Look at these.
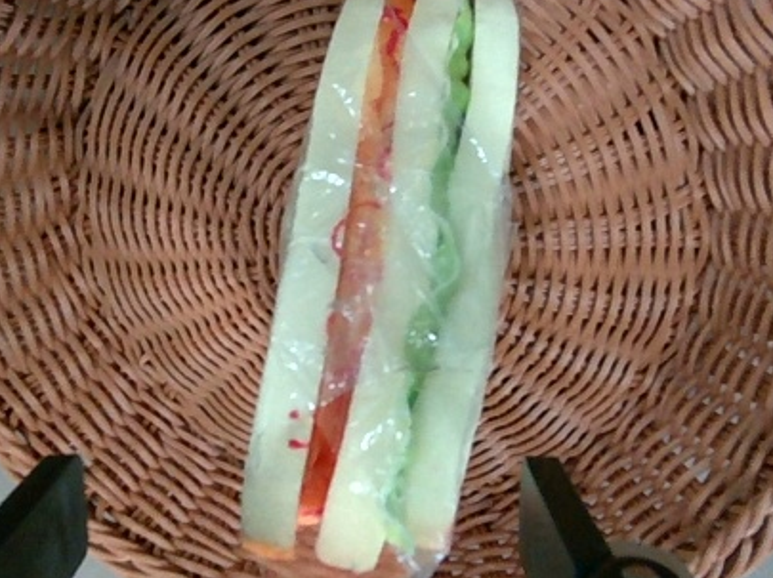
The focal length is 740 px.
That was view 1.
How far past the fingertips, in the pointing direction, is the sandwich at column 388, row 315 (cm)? Roughly 1.2 cm.
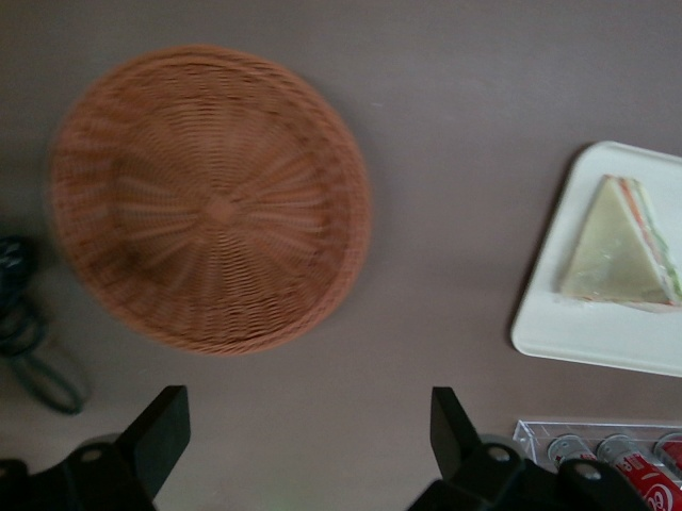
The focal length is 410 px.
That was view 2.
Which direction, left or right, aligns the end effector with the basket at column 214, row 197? Left.
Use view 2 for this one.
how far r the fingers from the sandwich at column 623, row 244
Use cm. Roughly 44.5 cm.
